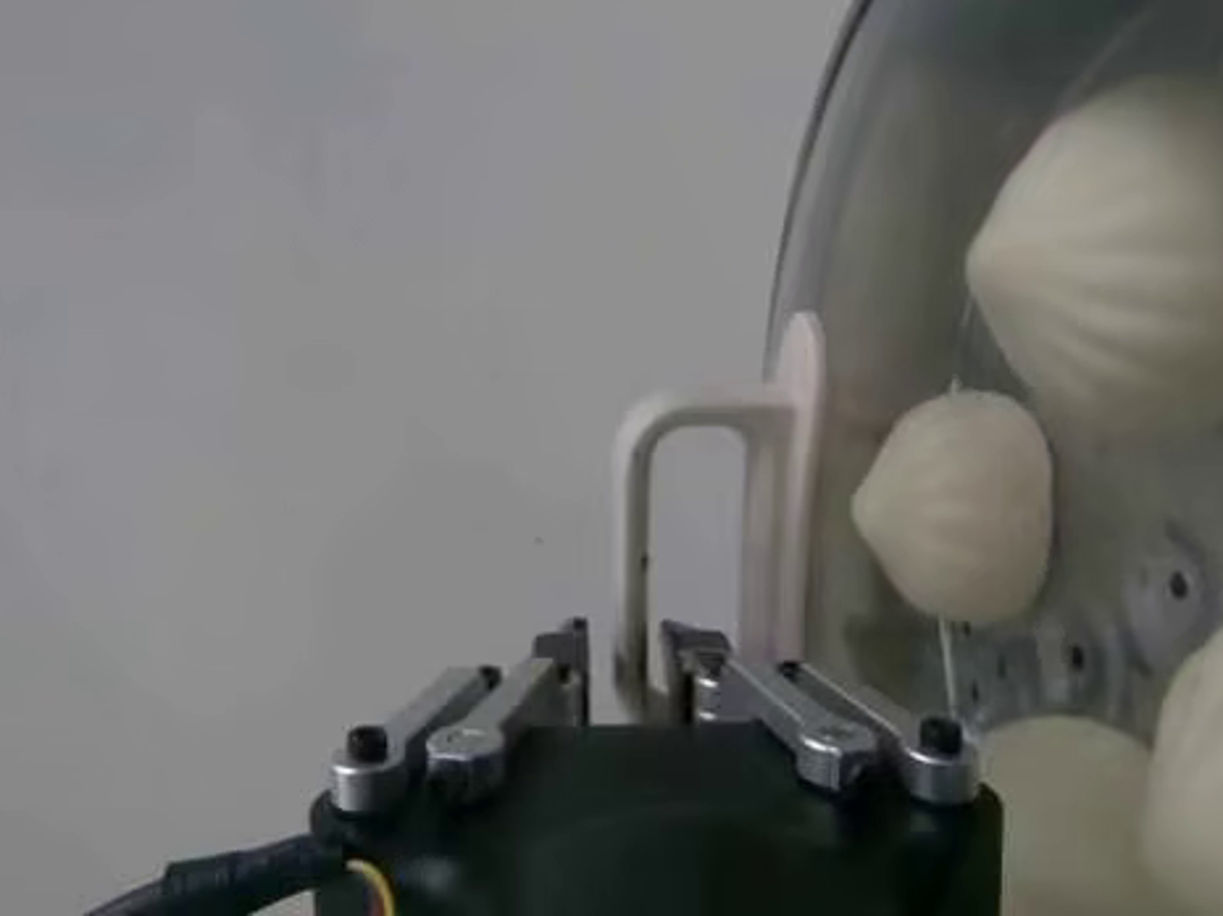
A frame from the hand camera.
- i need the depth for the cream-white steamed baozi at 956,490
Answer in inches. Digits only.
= 10.3
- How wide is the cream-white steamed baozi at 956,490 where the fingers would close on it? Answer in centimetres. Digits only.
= 5.8
